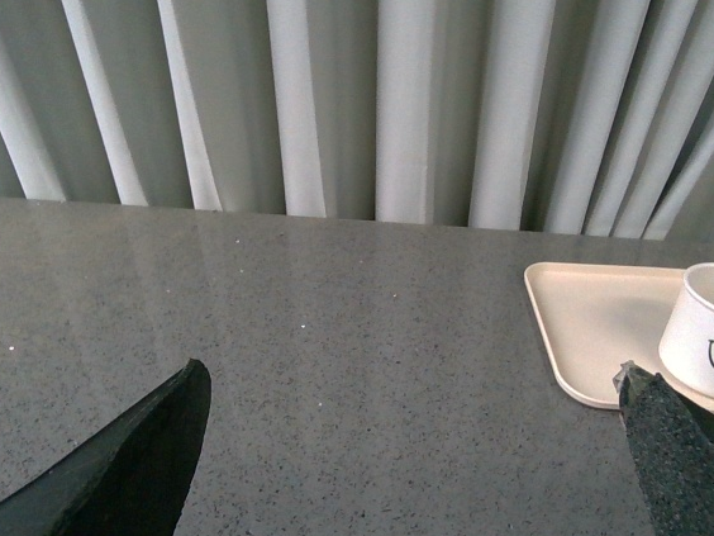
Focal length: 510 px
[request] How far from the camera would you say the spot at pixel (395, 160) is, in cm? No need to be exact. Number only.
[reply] 66
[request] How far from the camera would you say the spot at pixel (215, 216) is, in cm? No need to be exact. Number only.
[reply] 73
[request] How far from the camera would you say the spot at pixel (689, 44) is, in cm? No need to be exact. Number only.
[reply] 53
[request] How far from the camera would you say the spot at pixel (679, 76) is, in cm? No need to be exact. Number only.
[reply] 55
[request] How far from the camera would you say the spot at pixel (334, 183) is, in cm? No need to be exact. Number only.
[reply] 70
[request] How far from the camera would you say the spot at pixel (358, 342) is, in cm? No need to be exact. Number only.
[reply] 48
